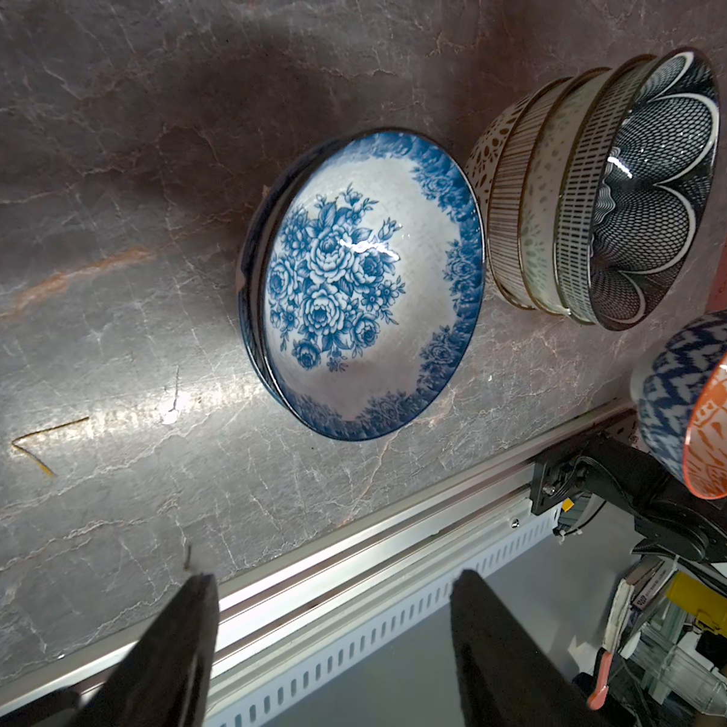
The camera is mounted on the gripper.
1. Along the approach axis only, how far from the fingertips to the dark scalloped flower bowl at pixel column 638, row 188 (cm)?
~18 centimeters
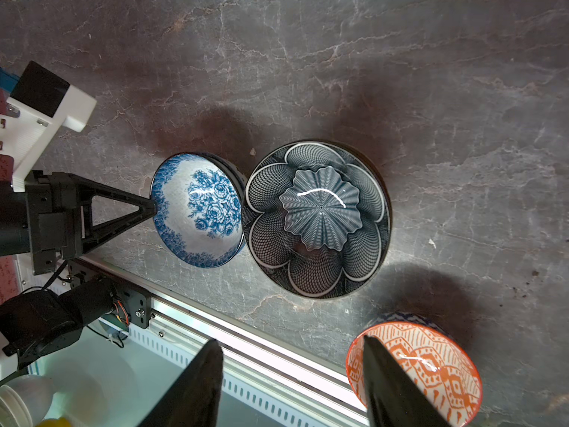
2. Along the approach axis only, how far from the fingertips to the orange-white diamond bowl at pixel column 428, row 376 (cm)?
~11 centimeters
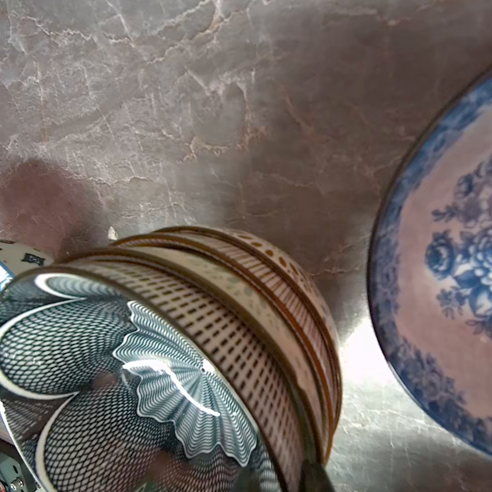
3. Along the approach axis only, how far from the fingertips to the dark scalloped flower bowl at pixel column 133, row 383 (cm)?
~6 centimeters
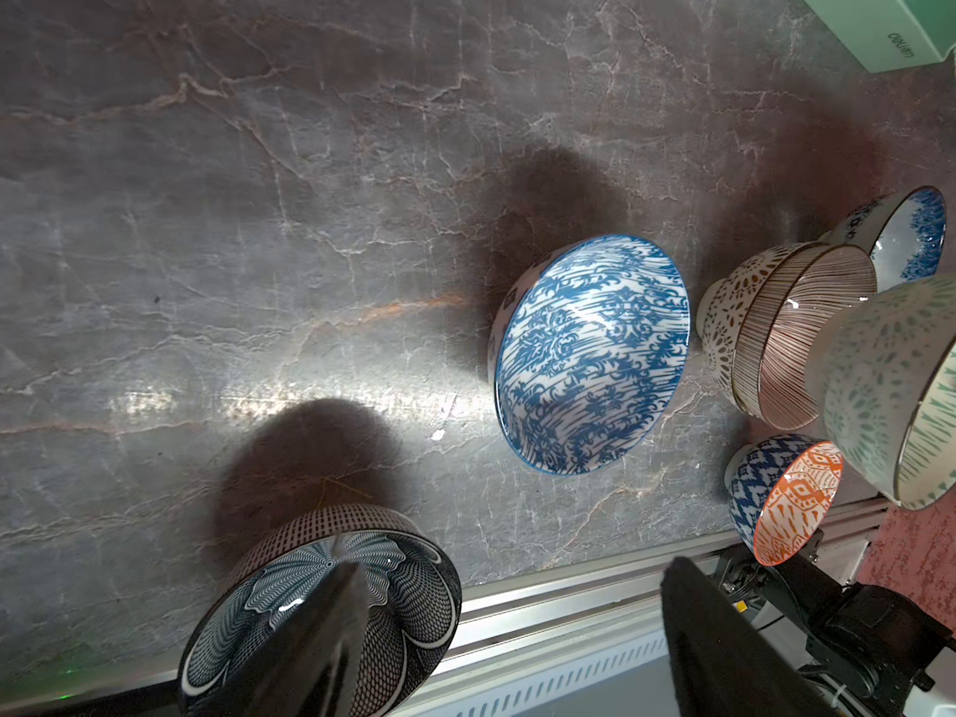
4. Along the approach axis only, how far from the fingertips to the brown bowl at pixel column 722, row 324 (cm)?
~17 centimeters
